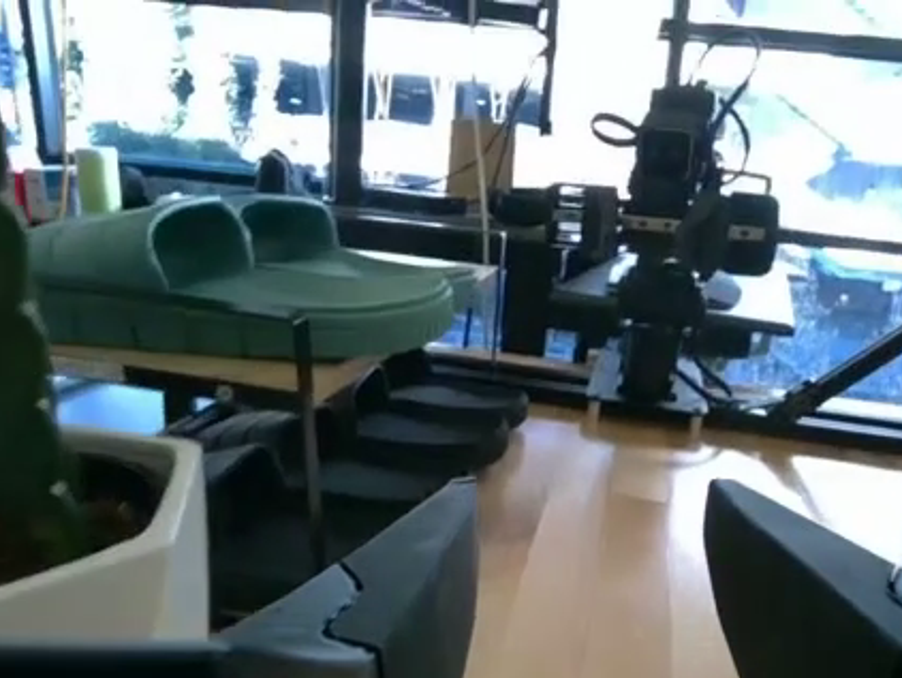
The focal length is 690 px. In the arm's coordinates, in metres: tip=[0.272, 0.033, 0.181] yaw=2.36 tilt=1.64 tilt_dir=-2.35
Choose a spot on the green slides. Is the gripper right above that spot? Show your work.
Green slides: at (242, 255)
Going straight down, the gripper lands: below the image
Error right in the image: about -0.178 m
Error up in the image: about 0.305 m
Image right, in the arm's axes = (cos(yaw), sin(yaw)) = (cos(2.36), sin(2.36)) = (-0.710, 0.704)
Image up, in the arm's axes = (-sin(yaw), cos(yaw)) = (-0.704, -0.710)
Move = error right * image right + error up * image up = -0.178 * (-0.710, 0.704) + 0.305 * (-0.704, -0.710) = (-0.088, -0.342) m
New position = tip + move = (0.272, 0.033) + (-0.088, -0.342) = (0.184, -0.309) m
Distance to move = sqrt((-0.088)^2 + (-0.342)^2) = 0.353 m
Lined up (within 0.02 m)? 0.353 >= 0.02, so no
